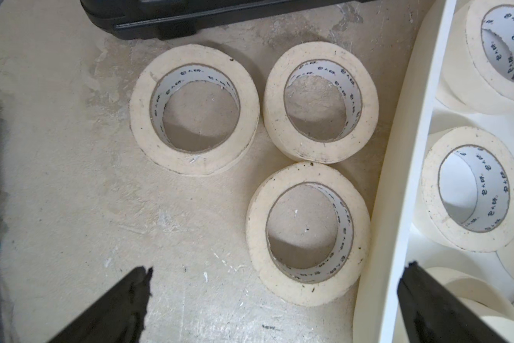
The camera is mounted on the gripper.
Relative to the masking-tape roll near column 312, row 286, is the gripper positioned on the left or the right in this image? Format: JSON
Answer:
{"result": "left"}
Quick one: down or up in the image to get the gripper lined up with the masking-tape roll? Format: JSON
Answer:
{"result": "down"}
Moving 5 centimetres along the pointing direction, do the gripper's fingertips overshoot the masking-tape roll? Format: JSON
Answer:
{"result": false}
